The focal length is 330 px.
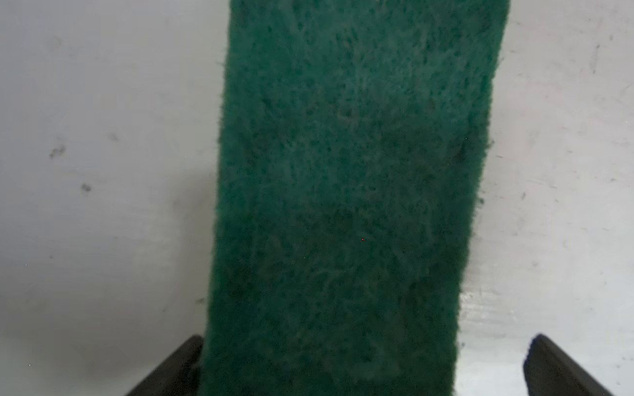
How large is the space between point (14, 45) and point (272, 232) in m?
0.080

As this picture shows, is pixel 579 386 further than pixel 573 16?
No

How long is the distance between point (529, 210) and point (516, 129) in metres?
0.027

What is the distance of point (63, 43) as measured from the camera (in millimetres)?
93

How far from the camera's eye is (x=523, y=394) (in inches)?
4.90

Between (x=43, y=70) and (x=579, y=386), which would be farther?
(x=43, y=70)

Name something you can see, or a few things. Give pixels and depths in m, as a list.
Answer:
- dark green sponge (351, 159): 0.083 m
- bench (49, 88): 0.096 m

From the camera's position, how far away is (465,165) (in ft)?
0.277

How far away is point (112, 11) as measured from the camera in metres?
0.092

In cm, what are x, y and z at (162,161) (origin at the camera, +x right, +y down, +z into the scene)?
(-4.3, -1.0, 10.1)

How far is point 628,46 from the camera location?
0.309 feet

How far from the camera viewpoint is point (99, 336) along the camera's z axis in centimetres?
11.3

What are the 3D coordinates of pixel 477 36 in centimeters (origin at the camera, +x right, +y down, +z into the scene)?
(4.2, -3.9, 7.7)

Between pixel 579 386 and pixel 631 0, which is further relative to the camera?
pixel 631 0

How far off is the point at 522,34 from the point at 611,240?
0.260 feet

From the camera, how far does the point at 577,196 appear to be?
0.348 ft

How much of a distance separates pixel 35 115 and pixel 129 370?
0.073 meters

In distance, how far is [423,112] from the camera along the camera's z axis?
0.266ft
